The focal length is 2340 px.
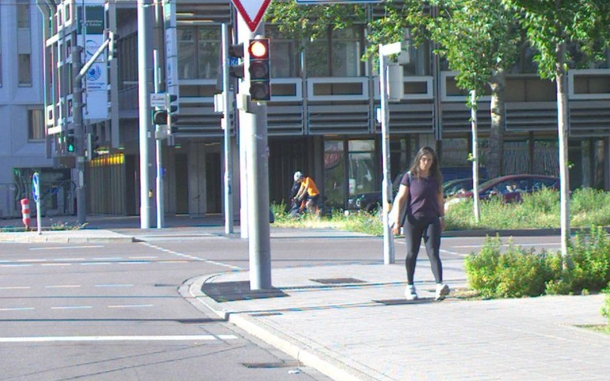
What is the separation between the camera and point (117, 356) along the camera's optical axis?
20304mm

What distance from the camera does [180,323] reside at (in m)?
25.3

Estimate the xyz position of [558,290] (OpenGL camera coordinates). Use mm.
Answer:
(2799, -1092, -25837)

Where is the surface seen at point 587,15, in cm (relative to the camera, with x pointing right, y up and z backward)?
(324, 199, -2680)

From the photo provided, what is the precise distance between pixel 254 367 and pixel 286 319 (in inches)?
172

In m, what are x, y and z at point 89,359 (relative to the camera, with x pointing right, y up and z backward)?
(-1.85, -1.44, -20.16)

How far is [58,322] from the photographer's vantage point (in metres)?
25.3

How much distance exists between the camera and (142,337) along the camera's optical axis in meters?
22.9

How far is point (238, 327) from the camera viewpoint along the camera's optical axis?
79.6 feet

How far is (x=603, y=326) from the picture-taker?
21352 mm

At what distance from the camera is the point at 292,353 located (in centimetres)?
2095

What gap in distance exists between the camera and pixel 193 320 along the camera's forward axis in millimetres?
25401

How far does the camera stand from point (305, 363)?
64.7 feet
